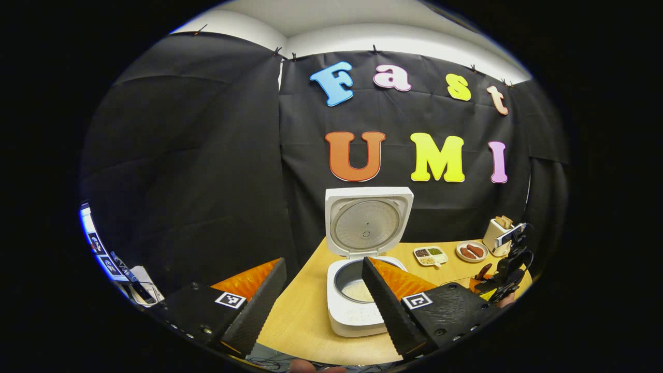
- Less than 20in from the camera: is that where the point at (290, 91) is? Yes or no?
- no
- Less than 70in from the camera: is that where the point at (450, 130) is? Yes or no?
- yes
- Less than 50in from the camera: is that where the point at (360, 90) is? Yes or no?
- yes
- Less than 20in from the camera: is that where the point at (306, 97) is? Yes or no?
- no
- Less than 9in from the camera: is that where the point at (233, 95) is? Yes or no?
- no
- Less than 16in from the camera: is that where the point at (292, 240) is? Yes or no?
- no
